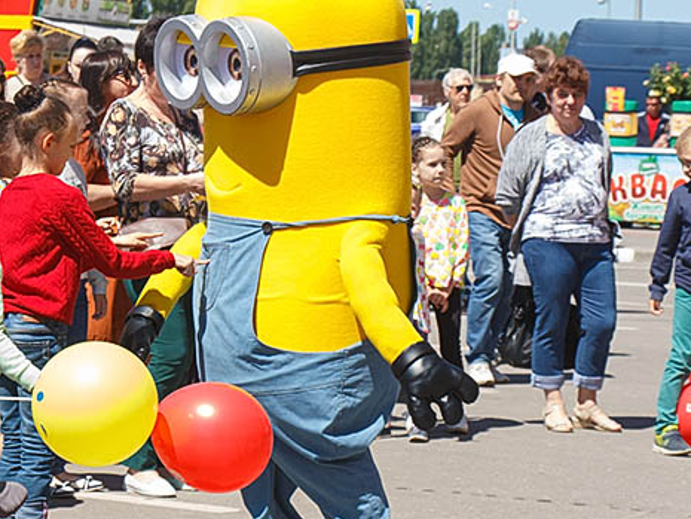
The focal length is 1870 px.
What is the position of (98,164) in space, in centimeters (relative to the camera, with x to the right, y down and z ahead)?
(-114, -44, 858)

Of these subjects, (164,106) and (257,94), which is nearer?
(257,94)

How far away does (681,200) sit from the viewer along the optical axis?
1001 cm

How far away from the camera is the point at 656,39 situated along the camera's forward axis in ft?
96.5

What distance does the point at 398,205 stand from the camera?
643 centimetres

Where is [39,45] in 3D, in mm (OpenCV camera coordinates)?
(-1733, -1212, 10501)

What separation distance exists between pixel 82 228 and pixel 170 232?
5.16 ft

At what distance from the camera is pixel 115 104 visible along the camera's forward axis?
8389 mm

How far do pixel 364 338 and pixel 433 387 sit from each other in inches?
23.0

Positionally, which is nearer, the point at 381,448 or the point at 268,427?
the point at 268,427

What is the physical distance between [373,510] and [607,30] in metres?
24.0

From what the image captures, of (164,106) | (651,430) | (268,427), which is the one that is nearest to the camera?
(268,427)

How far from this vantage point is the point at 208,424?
5.60 meters

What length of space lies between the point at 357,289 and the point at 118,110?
8.36 feet

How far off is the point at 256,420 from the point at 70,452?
0.65 meters

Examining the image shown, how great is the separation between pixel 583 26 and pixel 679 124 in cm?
542

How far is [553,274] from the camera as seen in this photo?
9885mm

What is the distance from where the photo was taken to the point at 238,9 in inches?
250

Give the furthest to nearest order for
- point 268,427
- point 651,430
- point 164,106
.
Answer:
point 651,430 > point 164,106 > point 268,427

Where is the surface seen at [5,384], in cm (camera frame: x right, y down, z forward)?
(-117, 43, 638)

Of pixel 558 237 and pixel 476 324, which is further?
pixel 476 324

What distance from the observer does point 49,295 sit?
21.0ft

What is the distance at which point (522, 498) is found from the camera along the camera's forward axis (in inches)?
331
